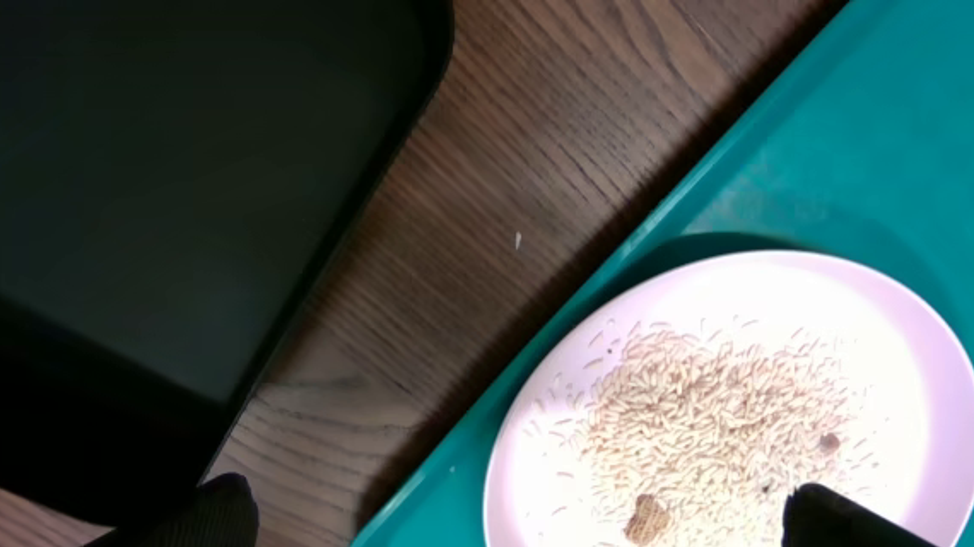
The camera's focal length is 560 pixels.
the large pale pink-white round plate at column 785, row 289 forward separation from the fingertips along the tool axis:
10cm
the large pale pink-white round plate offset left or right of the jaws:
9cm to the right
